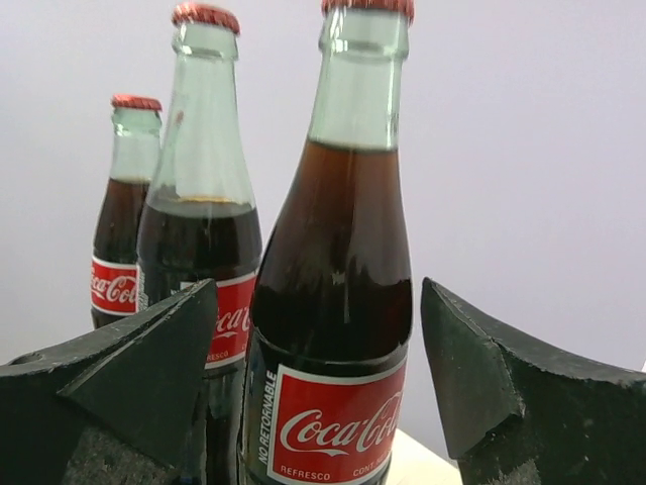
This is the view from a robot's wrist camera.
**Question:** Compute the depth of the dark red-capped cola bottle near <333, 303> in camera coordinates. Answer in inches. Roughly is fine. Write numbers in words.
**Answer:** Five inches.

